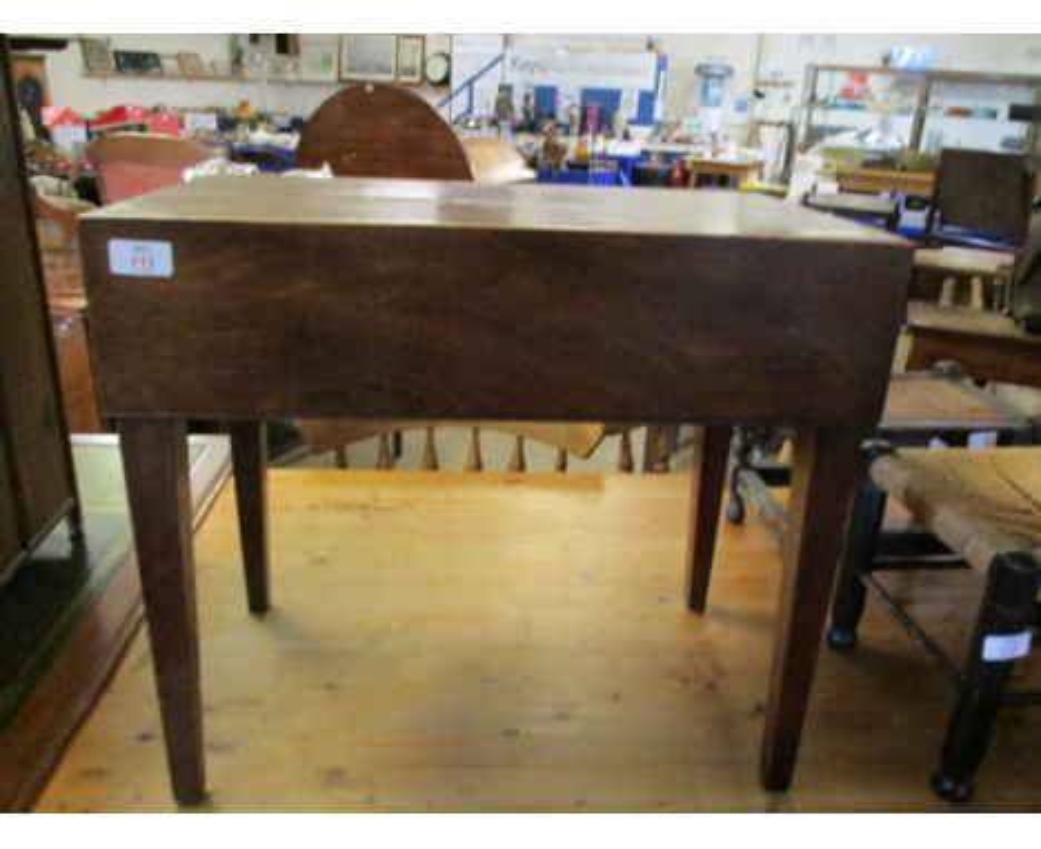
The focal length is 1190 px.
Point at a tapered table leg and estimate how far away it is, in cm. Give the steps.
Location: (167, 587)
Opposite edges: (150, 418), (190, 801)
Size in the image = √((190 − 150)² + (801 − 418)²) = 385 px
True size ≈ 27.4 cm
Depth = focal length × true size / size in the image = 1190 × 27.4 / 385 = 84.7 cm
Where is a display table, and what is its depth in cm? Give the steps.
Location: (488, 356)
Opposite edges: (101, 356), (888, 356)
Size in the image = 888 − 101 = 787 px
True size ≈ 52.8 cm
Depth = focal length × true size / size in the image = 1190 × 52.8 / 787 = 79.8 cm
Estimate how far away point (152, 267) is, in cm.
77.5
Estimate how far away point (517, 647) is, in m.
1.07
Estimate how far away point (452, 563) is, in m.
1.18
